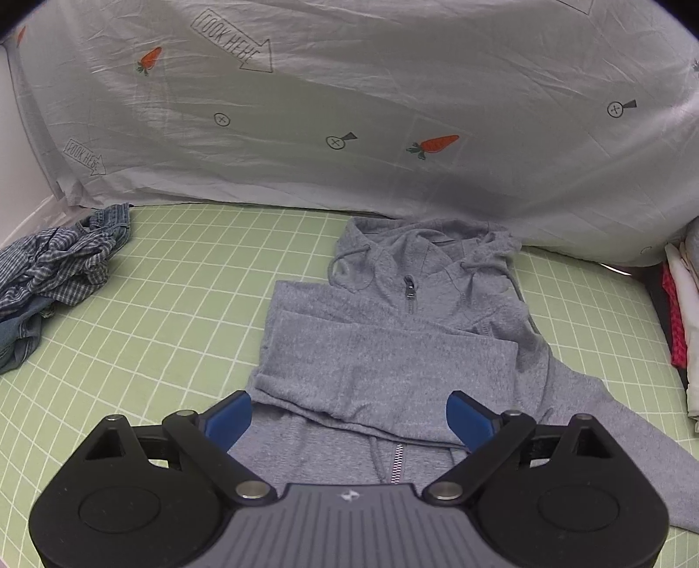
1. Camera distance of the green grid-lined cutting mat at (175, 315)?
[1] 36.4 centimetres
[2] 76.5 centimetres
[1]
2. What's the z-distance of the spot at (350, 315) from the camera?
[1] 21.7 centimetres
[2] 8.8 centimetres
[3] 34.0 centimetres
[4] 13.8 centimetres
[3]
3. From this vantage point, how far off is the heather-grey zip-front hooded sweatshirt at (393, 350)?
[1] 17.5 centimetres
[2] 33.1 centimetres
[2]
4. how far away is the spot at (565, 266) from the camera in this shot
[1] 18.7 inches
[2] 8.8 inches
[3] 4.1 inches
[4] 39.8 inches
[1]
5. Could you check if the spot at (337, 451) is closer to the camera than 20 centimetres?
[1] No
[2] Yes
[1]
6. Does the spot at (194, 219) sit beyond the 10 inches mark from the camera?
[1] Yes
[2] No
[1]
